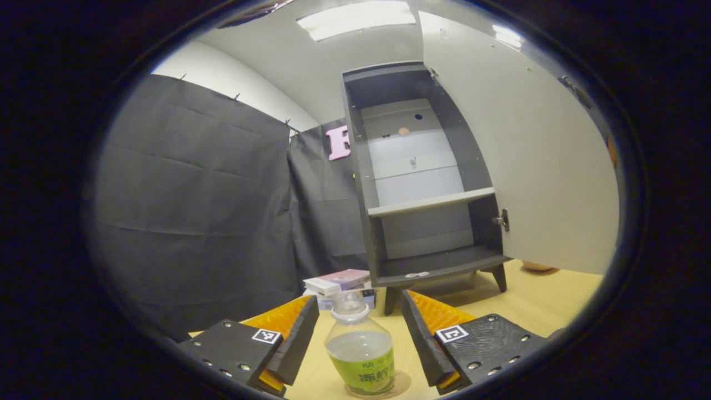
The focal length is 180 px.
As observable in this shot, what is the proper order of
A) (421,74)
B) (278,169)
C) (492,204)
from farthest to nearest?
(278,169), (421,74), (492,204)

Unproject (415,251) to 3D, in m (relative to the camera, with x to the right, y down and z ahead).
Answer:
(0.191, 0.171, 0.509)

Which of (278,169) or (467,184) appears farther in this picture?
(278,169)

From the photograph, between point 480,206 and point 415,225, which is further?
point 415,225

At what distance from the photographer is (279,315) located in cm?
9.1

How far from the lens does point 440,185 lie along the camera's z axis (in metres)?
0.527

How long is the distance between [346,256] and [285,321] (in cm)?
76.2

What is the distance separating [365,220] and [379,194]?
0.249m

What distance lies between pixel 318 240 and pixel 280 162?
1.989 feet

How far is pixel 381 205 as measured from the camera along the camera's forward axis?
0.566m

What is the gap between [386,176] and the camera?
1.894 ft

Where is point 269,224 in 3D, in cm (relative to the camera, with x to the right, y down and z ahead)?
(-42.8, 12.5, 81.8)

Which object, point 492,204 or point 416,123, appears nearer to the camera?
point 492,204

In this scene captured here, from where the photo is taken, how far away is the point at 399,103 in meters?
0.605

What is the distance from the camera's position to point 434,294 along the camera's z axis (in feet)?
1.248

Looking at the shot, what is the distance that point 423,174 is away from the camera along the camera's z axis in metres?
0.547

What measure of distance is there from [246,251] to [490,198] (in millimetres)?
929

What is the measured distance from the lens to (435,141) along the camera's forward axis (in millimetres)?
551

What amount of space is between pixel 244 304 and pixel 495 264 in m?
0.942

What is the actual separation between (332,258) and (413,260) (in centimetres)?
48.8

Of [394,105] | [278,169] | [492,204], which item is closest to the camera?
[492,204]

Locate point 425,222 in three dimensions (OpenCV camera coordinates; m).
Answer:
(0.218, 0.069, 0.512)

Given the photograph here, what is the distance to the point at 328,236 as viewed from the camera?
33.66 inches
